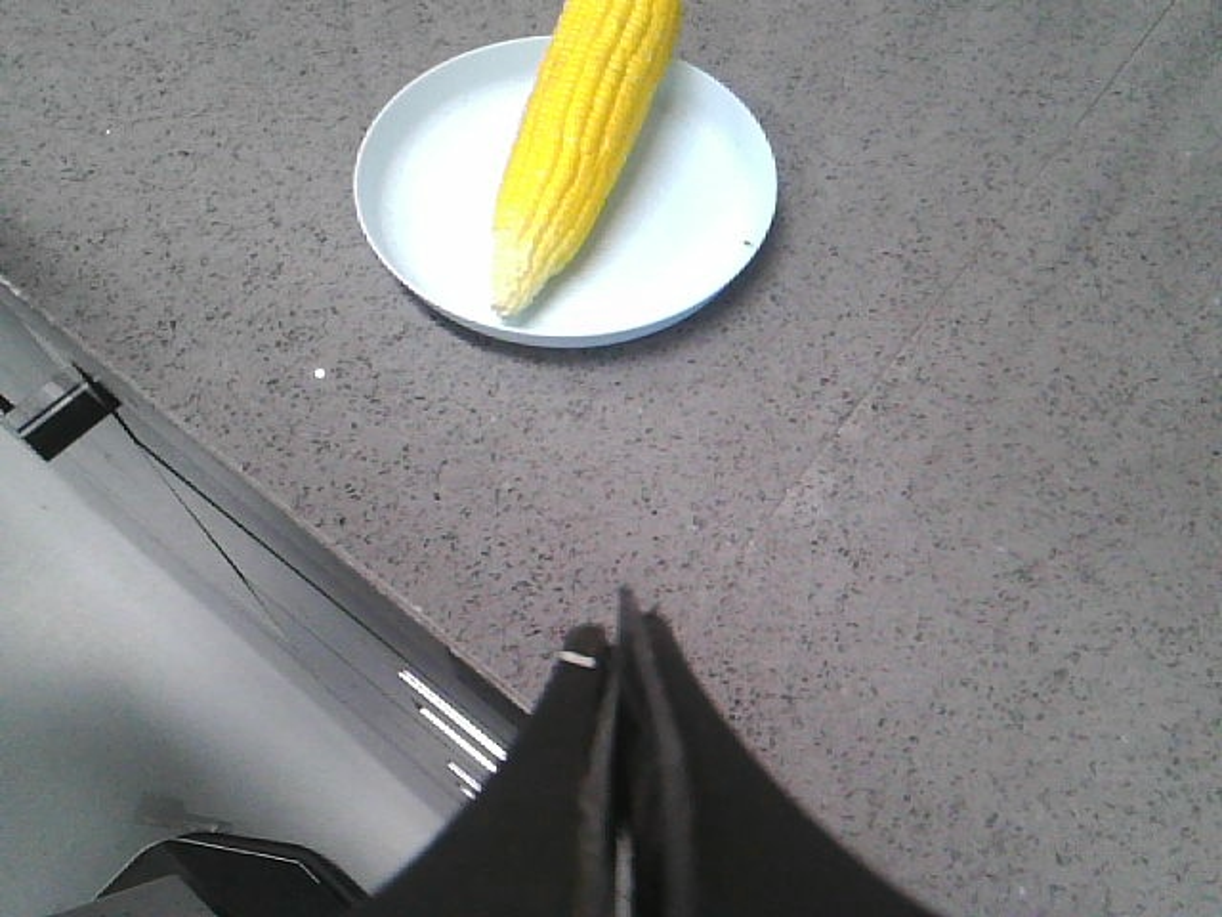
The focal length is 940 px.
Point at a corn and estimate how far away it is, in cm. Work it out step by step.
Location: (604, 65)
Edges: (520, 130), (620, 169)
Apparent span = √((620 - 520)² + (169 - 130)²) = 107 px
Actual span ≈ 4.4 cm
Depth = focal length × actual span / apparent span = 940 × 4.4 / 107 = 38.7 cm
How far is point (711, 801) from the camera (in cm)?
7.5
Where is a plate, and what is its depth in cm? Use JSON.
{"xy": [684, 220], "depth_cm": 42.0}
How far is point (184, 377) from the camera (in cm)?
37.4
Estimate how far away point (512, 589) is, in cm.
33.1
